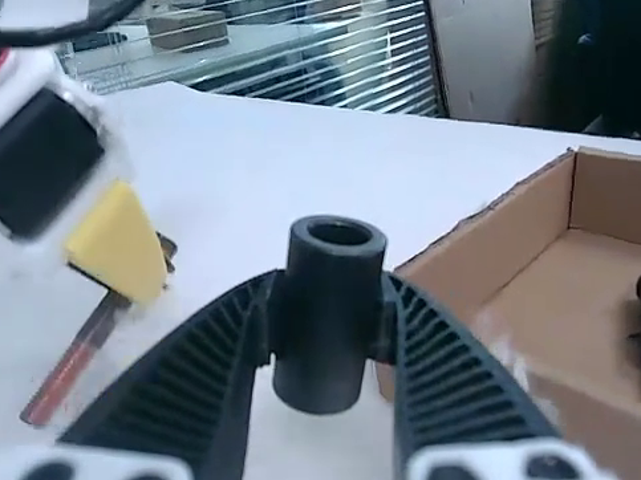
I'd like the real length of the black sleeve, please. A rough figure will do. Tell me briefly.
Taking its longest dimension, the black sleeve measures about 4 centimetres.

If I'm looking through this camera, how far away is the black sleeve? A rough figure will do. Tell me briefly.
From where the picture was taken, the black sleeve is about 11 centimetres away.

